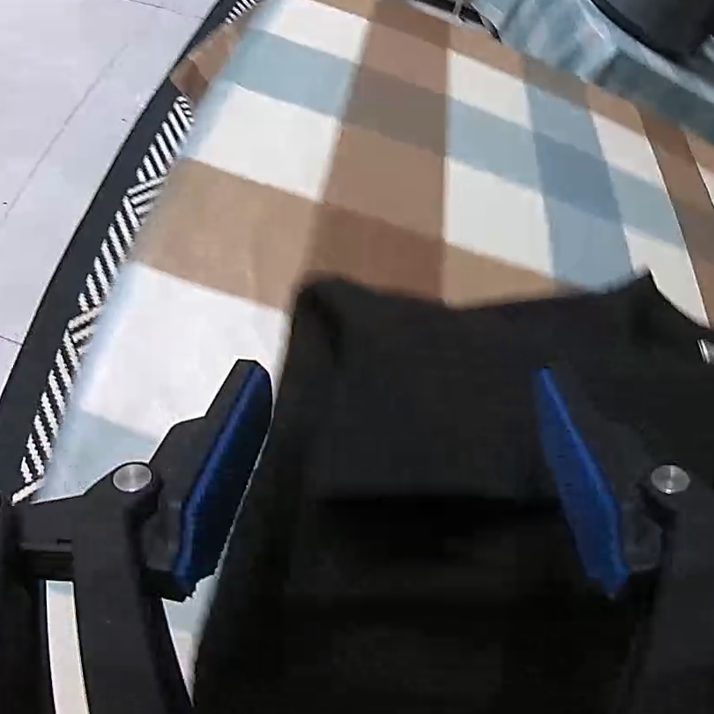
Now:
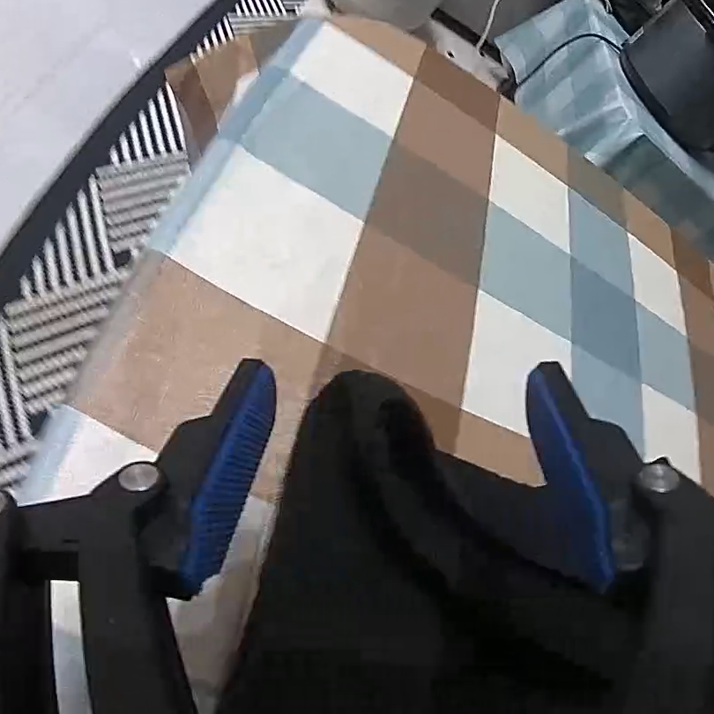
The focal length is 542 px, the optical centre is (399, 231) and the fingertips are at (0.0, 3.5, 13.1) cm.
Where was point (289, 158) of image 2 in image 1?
[272, 86]
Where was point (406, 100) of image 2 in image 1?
[363, 35]
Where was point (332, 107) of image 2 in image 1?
[301, 48]
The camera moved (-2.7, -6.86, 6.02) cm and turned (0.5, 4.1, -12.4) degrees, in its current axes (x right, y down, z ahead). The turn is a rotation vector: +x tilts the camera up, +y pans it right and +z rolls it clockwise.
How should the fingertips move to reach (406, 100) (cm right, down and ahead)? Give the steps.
In image 1: (363, 35)
Lens distortion: too large to triangulate
Depth by eye ≈ 33.8 cm
Right of the camera ≈ 0.5 cm
Down from the camera ≈ -8.4 cm
From the fingertips = (right, down, depth) − fingertips = (0.5, -8.4, 33.8) − (0.0, 3.5, 13.1) = (0.5, -11.9, 20.7) cm
Between the fingers? no
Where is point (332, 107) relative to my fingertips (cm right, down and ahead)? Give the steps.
In image 1: (301, 48)
Lens distortion: too large to triangulate
Depth by eye ≈ 29.5 cm
Right of the camera ≈ -3.7 cm
Down from the camera ≈ -6.9 cm
From the fingertips = (right, down, depth) − fingertips = (-3.7, -6.9, 29.5) − (0.0, 3.5, 13.1) = (-3.7, -10.4, 16.4) cm
Between the fingers? no
